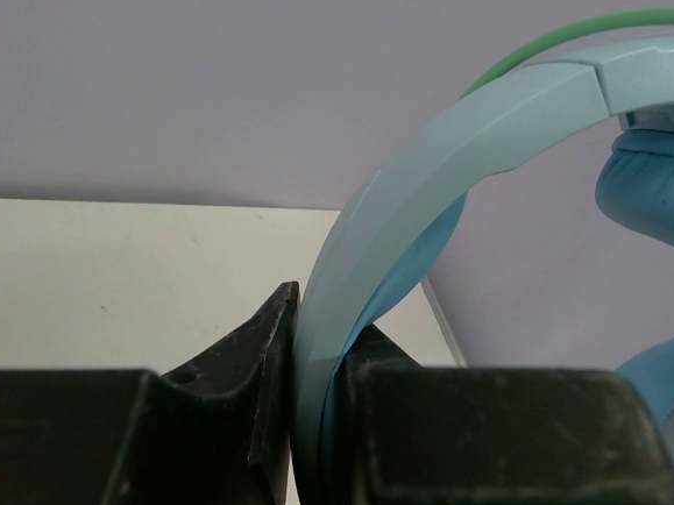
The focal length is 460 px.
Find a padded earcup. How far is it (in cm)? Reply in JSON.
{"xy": [658, 180], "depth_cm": 10.2}
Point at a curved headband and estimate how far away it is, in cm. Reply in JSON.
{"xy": [544, 102], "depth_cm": 7.8}
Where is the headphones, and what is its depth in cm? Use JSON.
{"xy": [652, 82], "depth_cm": 7.7}
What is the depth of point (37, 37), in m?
0.446
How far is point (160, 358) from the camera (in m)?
0.598
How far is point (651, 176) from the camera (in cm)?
10.3
